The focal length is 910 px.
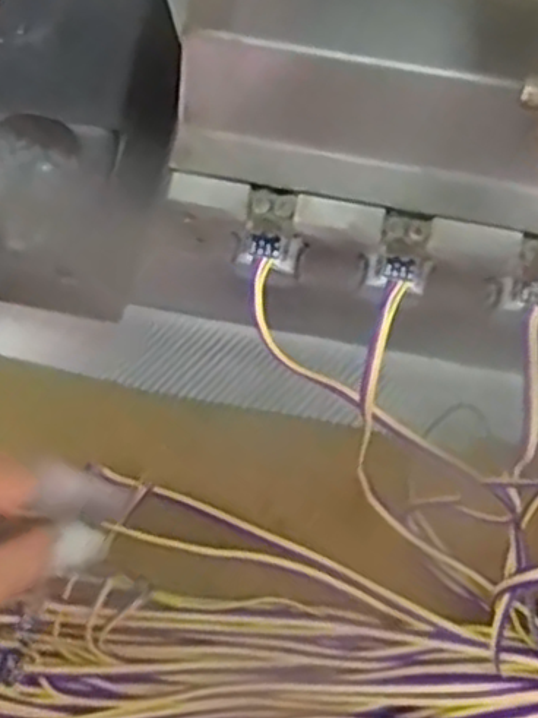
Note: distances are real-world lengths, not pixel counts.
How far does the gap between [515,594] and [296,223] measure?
0.19 metres

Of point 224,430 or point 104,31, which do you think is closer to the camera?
point 104,31

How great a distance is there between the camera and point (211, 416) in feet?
1.51

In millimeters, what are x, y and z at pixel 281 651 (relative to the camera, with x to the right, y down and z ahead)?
(6, 133, 430)

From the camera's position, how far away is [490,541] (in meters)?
0.42

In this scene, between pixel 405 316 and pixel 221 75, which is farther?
pixel 405 316

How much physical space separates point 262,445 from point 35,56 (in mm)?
227

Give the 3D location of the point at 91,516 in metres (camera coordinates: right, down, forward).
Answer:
(-0.066, 0.058, 0.345)

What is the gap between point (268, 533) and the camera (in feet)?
1.45

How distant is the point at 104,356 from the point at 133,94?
0.18m

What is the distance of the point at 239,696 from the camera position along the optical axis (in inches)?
16.89

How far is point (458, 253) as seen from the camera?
295 millimetres

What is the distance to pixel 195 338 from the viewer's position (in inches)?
18.05

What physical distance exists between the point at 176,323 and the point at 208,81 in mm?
183

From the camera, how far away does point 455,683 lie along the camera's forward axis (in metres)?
0.41

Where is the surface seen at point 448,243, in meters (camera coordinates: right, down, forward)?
(0.058, -0.038, 0.293)

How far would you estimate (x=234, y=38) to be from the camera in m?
0.28

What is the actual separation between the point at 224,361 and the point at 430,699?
0.596 feet

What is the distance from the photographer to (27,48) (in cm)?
29.7

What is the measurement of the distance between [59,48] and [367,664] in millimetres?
295

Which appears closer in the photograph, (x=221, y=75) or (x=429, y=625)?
(x=221, y=75)
